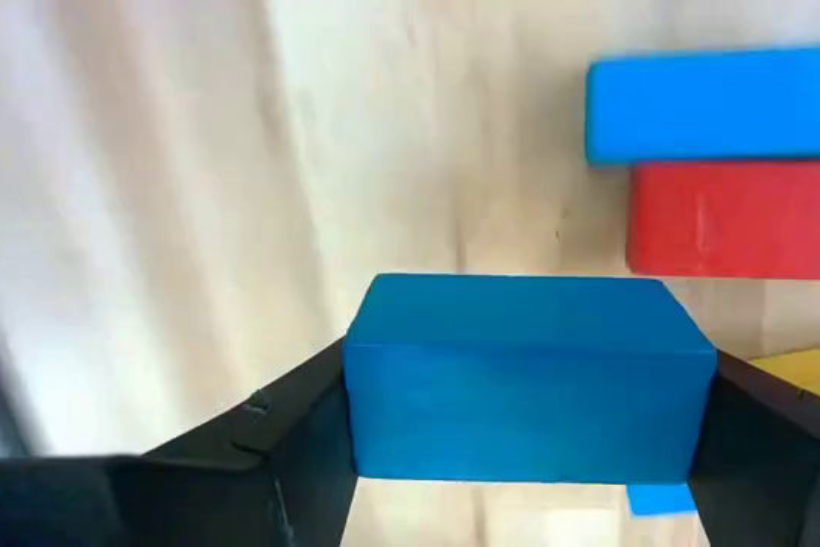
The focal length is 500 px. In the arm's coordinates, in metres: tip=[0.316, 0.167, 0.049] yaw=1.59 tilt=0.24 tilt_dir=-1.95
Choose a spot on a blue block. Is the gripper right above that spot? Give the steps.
Blue block: pixel (529, 379)
Where the gripper would land: (526, 353)
Gap right in the image ≈ 0.004 m
Gap up in the image ≈ 0.007 m (measured parallel to the ground, though from here the point appears below the landing spot)
Image right, in the arm's axes = (cos(yaw), sin(yaw)) = (cos(1.59), sin(1.59)) = (-0.019, 1.000)
Image up, in the arm's axes = (-sin(yaw), cos(yaw)) = (-1.000, -0.019)
Move = gap right × image right + gap up × image up = 0.004 × (-0.019, 1.000) + 0.007 × (-1.000, -0.019) = (-0.007, 0.004) m
New position = tip + move = (0.316, 0.167) + (-0.007, 0.004) = (0.309, 0.171) m
Distance to move = √((-0.007)² + 0.004²) = 0.008 m
Lined up (within 0.02 m)? 0.008 < 0.02, so yes
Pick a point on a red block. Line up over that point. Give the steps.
Red block: pixel (734, 219)
Where the gripper would land: (526, 353)
Gap right in the image ≈ 0.049 m
Gap up in the image ≈ 0.025 m
Image right, in the arm's axes = (cos(yaw), sin(yaw)) = (cos(1.59), sin(1.59)) = (-0.019, 1.000)
Image up, in the arm's axes = (-sin(yaw), cos(yaw)) = (-1.000, -0.019)
Move = gap right × image right + gap up × image up = 0.049 × (-0.019, 1.000) + 0.025 × (-1.000, -0.019) = (-0.026, 0.049) m
New position = tip + move = (0.316, 0.167) + (-0.026, 0.049) = (0.290, 0.216) m
Distance to move = √((-0.026)² + 0.049²) = 0.055 m
Lined up already (within 0.02 m)? 0.055 ≥ 0.02, so no
